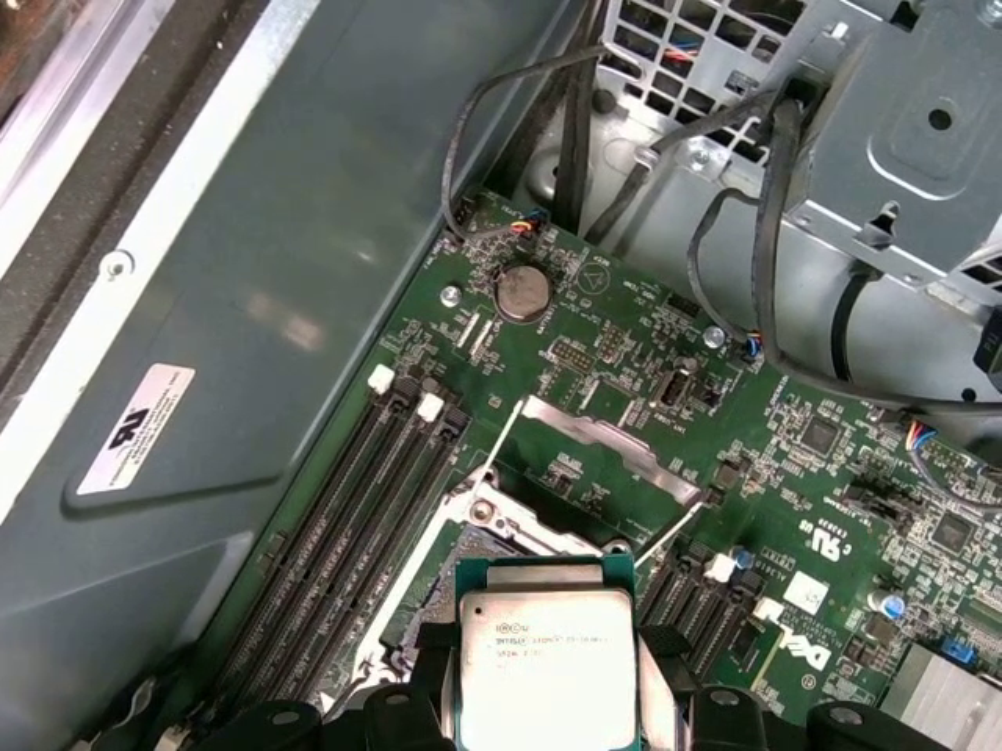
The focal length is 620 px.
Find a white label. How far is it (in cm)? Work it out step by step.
Location: (130, 441)
Opposite edges: (100, 492), (175, 367)
Span in pixels = √((175 - 100)² + (492 - 367)²) = 146 px
Real span ≈ 3.0 cm
Depth = focal length × real span / span in pixels = 620 × 3.0 / 146 = 12.7 cm
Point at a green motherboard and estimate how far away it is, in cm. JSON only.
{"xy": [811, 492], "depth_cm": 22.7}
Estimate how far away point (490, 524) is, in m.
0.225
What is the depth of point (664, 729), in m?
0.118
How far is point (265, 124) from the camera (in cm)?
11.2
